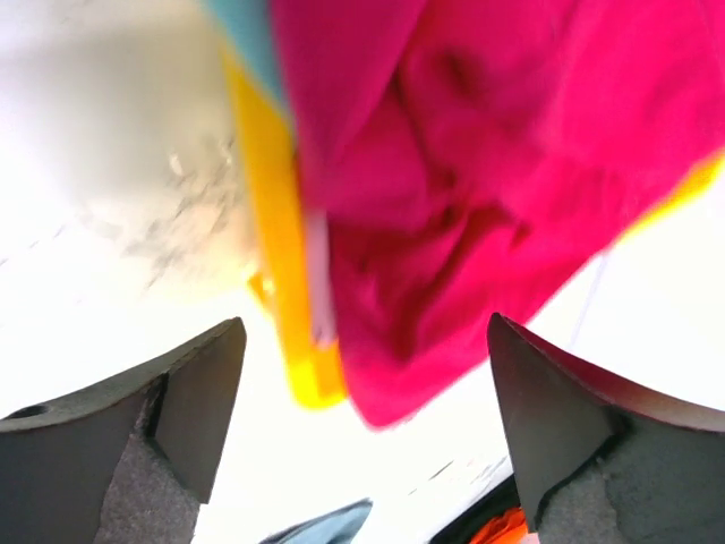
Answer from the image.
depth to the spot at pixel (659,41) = 15 centimetres
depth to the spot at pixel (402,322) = 17 centimetres
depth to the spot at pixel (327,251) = 14 centimetres
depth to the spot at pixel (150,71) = 15 centimetres
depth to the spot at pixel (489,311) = 20 centimetres
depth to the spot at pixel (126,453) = 8 centimetres
